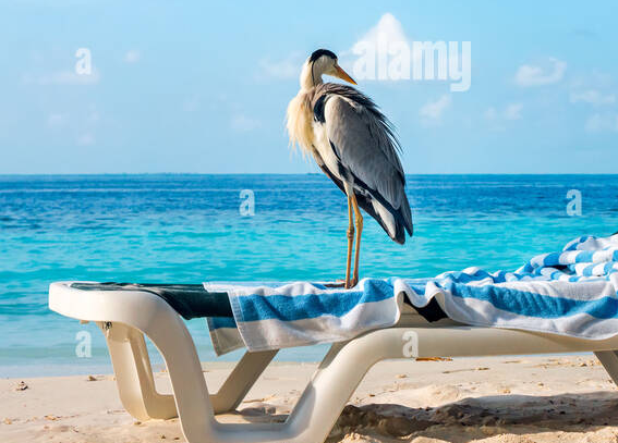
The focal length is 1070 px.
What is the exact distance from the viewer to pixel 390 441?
4.22 metres

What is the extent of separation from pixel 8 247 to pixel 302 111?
48.5 ft

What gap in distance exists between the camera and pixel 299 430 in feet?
13.3

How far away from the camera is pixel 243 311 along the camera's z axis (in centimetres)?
416

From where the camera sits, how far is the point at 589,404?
5.07 meters

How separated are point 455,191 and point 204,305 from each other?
45.9 m

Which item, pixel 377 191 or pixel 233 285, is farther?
pixel 377 191

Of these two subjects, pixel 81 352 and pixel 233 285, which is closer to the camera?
pixel 233 285

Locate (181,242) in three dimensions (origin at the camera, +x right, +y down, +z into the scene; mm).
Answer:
(-2385, 369, 20642)

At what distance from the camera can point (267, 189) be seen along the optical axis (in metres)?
46.2

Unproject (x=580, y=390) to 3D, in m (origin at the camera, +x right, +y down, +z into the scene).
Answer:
(1.42, 0.88, 5.57)

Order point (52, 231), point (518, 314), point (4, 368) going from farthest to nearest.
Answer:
point (52, 231) → point (4, 368) → point (518, 314)

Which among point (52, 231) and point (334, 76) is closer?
point (334, 76)

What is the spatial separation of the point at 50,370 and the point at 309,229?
15.9 metres

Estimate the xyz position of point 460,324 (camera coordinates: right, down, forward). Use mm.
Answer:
(578, 393, 4079)

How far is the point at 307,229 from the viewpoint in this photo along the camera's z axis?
23.6 metres

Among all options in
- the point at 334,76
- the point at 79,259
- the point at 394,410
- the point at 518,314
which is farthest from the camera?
the point at 79,259

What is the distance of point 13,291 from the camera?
12.5 meters

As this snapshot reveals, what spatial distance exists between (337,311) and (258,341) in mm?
317

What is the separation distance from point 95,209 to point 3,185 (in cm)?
2469

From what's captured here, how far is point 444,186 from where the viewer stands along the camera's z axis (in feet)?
182

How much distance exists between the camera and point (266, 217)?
2834 centimetres

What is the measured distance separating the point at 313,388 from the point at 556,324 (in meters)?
0.95
